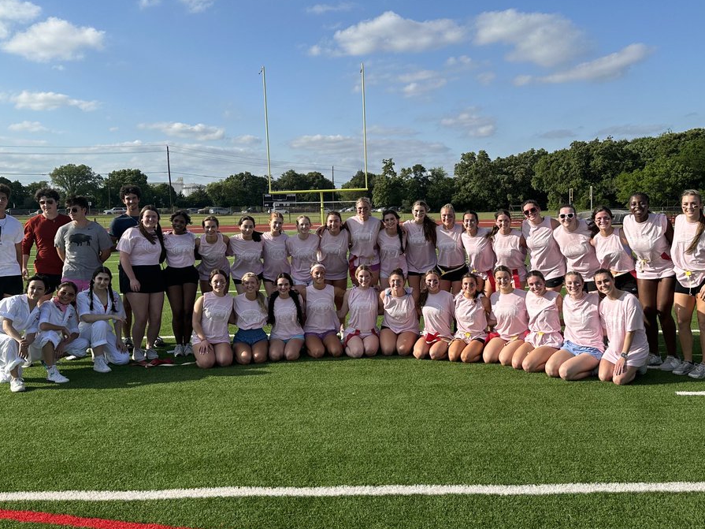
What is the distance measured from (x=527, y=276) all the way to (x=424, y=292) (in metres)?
1.14

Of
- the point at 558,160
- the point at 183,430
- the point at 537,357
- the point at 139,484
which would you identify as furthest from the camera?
the point at 558,160

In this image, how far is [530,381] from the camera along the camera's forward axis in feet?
16.3

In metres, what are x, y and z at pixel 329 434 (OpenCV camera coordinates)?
(-0.16, 1.20, 3.92)

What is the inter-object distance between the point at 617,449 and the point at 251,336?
377cm

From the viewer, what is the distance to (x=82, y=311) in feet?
19.4

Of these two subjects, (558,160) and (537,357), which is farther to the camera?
(558,160)

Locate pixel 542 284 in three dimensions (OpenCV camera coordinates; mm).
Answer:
(1865, 192, 5351)

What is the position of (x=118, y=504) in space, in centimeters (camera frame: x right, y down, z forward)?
(-127, 131, 307)

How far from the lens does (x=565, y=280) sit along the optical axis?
213 inches

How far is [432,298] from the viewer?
235 inches

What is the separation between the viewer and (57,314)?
565 centimetres

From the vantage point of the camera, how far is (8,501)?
314 cm

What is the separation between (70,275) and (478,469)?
15.5ft

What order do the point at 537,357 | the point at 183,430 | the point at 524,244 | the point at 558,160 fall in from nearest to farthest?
1. the point at 183,430
2. the point at 537,357
3. the point at 524,244
4. the point at 558,160

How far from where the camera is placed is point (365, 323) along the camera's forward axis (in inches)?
240

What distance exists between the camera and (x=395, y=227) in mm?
6409

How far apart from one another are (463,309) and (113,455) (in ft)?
11.6

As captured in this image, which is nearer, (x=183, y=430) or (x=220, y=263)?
(x=183, y=430)

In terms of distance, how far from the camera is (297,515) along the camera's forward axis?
2901mm

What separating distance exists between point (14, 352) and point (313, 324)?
2.87m

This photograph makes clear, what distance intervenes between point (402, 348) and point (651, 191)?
54555mm

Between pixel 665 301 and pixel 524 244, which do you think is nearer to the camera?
pixel 665 301
